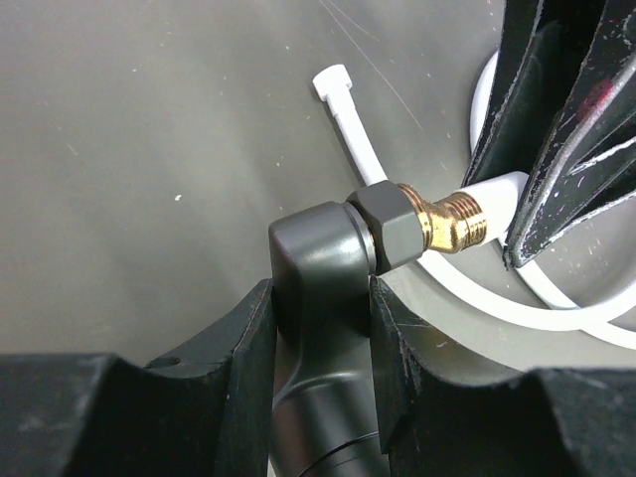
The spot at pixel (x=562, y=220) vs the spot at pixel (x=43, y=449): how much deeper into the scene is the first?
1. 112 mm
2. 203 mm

1. 112 mm

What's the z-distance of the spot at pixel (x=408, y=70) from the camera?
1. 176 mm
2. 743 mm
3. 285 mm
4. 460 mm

3. 285 mm

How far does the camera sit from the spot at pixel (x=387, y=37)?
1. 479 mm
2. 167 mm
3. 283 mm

3. 283 mm

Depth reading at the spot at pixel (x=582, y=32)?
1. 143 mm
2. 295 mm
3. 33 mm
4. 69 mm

1. 143 mm

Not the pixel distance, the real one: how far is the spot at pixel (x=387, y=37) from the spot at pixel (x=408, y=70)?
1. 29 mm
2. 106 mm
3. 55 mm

1. 29 mm

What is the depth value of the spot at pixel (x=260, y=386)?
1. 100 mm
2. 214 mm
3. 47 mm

1. 100 mm

